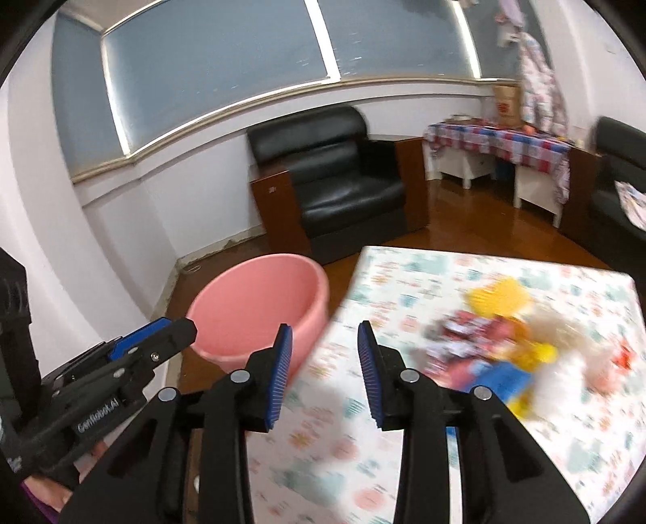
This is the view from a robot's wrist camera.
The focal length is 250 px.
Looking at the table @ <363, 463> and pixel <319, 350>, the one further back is pixel <319, 350>.
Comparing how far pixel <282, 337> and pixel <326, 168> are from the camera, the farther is pixel <326, 168>.
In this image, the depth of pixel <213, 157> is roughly 1.505 meters.
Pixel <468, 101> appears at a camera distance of 1.733 meters.
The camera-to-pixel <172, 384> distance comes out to 0.801 meters.
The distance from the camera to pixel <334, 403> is 0.228 meters.
